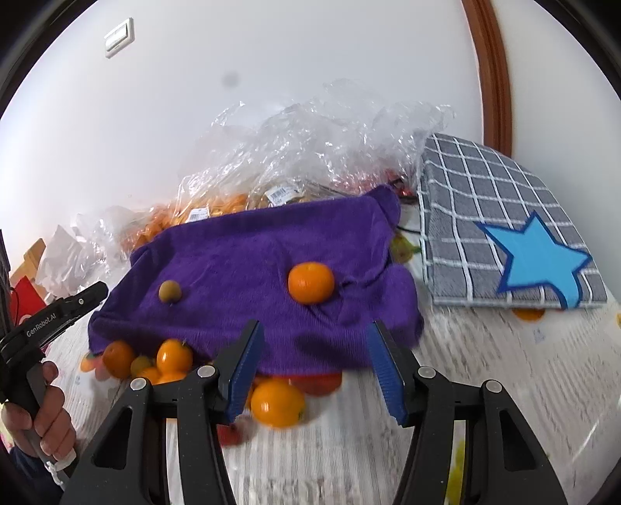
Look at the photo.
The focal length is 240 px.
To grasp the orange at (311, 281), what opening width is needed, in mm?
40mm.
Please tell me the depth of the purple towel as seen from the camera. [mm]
285mm.
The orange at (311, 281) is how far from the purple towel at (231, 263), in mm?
133mm.
